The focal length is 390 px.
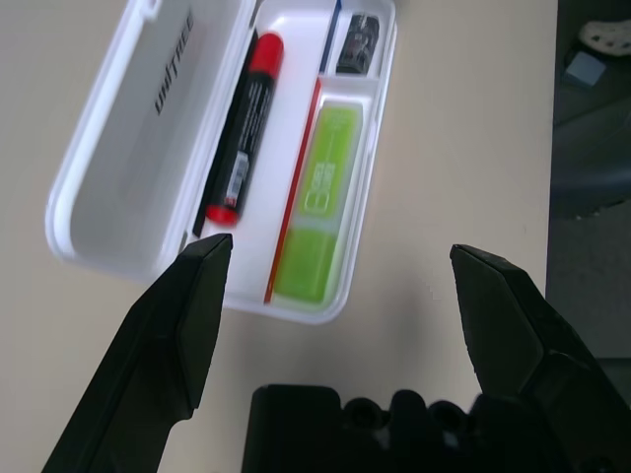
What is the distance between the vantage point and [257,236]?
0.208 m

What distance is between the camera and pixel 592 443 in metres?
0.065

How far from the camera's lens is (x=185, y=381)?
0.086 m

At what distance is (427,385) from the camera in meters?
0.173

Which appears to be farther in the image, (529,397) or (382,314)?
(382,314)

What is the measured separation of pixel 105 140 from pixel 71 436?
0.105m

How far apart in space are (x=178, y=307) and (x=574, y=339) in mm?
81

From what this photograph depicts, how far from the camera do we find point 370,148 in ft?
0.694

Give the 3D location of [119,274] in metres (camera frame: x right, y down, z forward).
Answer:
(-0.080, 0.015, 0.158)

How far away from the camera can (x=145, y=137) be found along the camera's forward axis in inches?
6.35

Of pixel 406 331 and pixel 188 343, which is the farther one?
pixel 406 331

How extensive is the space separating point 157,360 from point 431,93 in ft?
0.666

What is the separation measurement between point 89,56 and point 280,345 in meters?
0.250

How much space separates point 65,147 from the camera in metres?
0.253

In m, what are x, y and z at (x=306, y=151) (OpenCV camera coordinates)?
(-0.005, -0.049, 0.219)

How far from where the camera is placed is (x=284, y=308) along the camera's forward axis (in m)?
0.193

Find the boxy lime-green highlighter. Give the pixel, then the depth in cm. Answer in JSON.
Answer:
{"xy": [322, 202], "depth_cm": 19.8}

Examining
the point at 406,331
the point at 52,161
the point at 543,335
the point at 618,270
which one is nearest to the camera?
the point at 543,335

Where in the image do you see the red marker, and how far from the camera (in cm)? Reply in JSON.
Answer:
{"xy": [244, 133], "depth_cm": 21.6}

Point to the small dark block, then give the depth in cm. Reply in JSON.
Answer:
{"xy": [360, 46], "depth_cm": 22.7}
